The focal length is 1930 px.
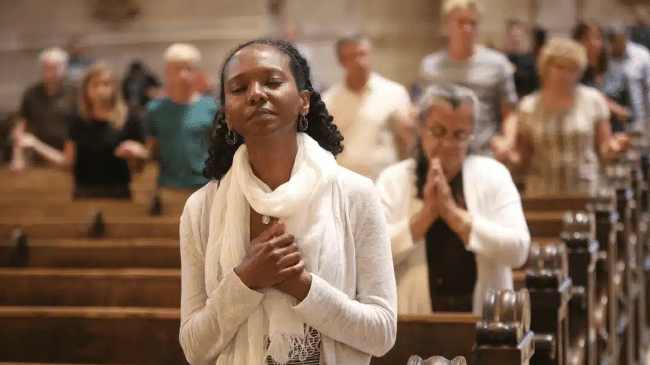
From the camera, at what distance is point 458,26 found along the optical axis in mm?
10103

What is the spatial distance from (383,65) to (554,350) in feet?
56.1

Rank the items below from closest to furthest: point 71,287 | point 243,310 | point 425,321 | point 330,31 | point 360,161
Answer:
point 243,310 < point 425,321 < point 71,287 < point 360,161 < point 330,31

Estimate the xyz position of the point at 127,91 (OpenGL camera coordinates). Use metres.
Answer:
(-2.13, 0.98, -20.80)

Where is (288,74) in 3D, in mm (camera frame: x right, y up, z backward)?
(-74, 217, -3877)

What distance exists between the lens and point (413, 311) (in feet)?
21.5

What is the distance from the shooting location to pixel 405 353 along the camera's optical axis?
6.09m

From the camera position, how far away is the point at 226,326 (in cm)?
390

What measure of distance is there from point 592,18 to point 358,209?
1433cm

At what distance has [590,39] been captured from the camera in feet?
47.4

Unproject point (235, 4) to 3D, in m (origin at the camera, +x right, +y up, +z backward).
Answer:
(-1.13, 2.26, -24.44)

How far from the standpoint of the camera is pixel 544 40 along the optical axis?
16.6 metres

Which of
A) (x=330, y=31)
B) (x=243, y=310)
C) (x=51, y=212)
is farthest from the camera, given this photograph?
(x=330, y=31)

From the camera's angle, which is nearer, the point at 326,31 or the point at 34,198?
the point at 34,198

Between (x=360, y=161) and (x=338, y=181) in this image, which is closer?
(x=338, y=181)

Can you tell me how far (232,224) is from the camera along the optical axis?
3.88 metres

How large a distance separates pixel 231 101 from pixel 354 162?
6.31 m

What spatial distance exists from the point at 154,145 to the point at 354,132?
1.50m

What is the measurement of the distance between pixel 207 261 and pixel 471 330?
2.22 m

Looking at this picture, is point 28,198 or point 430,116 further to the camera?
point 28,198

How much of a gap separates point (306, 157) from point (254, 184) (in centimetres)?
13

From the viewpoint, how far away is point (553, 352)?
621 cm

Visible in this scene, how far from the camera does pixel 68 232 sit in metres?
10.9
